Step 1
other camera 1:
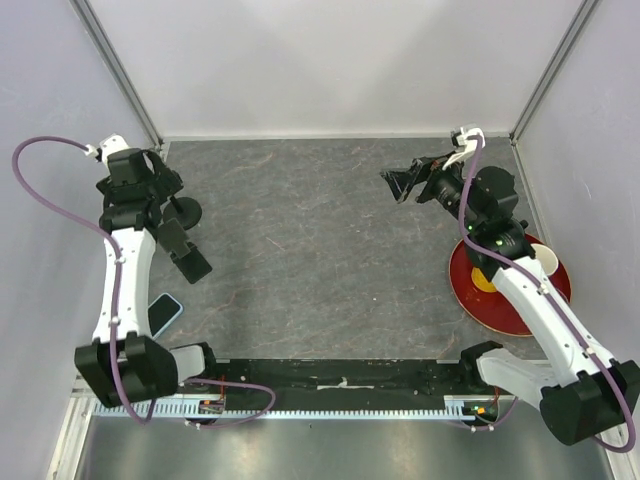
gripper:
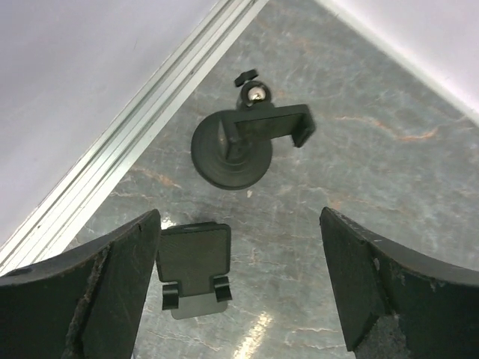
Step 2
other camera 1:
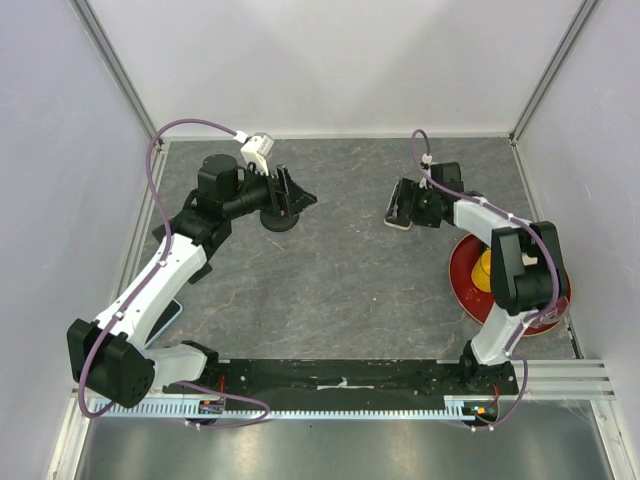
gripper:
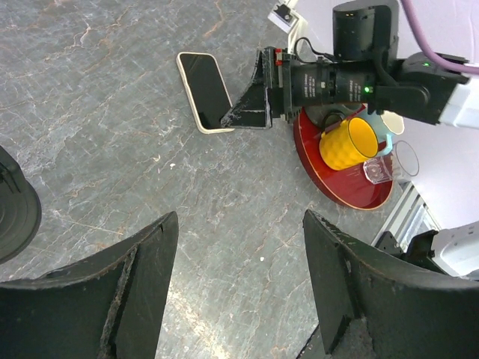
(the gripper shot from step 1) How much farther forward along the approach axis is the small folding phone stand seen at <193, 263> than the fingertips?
33 mm.
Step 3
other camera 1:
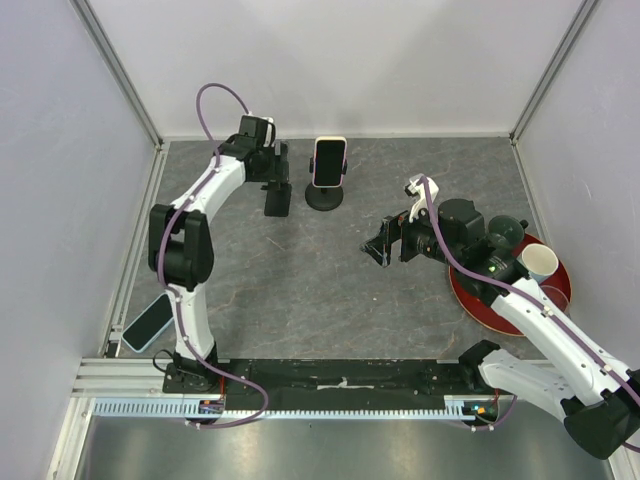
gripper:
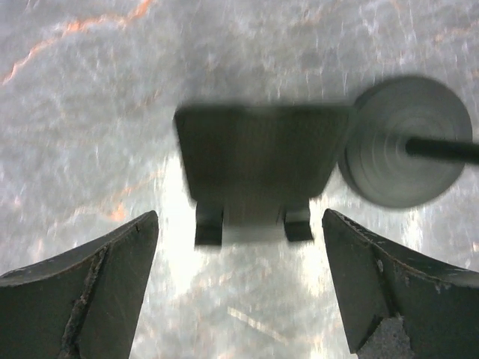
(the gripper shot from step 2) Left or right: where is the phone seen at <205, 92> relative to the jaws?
Left.
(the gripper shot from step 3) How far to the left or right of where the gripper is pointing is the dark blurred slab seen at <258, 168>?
Right by 8 mm.
